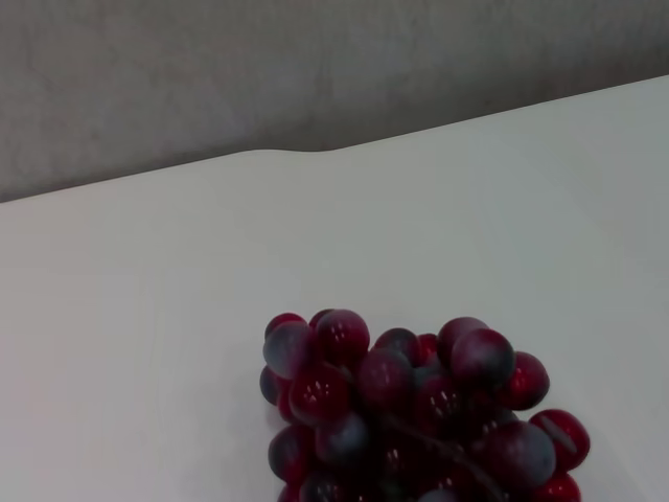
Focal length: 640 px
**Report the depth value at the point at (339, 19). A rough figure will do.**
40 cm

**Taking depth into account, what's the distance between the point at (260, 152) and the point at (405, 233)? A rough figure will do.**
13 cm

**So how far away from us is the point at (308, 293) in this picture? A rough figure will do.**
31 cm

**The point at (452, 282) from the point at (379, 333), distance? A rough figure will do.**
5 cm

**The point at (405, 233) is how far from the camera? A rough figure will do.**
34 cm

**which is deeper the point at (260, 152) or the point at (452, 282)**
The point at (260, 152)

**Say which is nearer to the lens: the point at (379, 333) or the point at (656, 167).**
The point at (379, 333)

